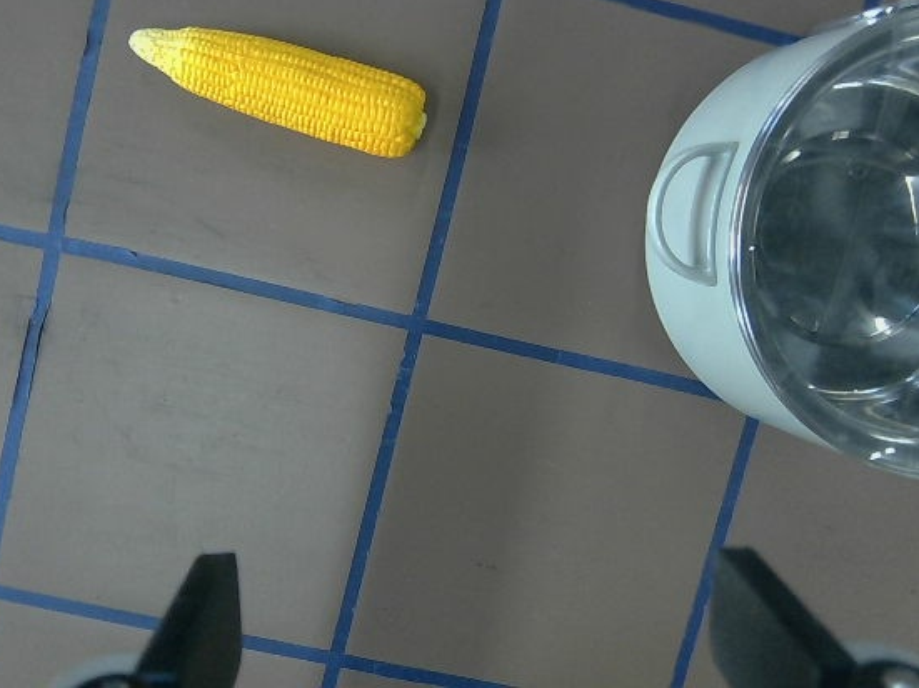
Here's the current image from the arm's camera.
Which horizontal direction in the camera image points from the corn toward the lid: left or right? right
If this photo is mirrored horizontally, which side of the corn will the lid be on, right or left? left
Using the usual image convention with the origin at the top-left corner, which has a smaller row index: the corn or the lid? the corn
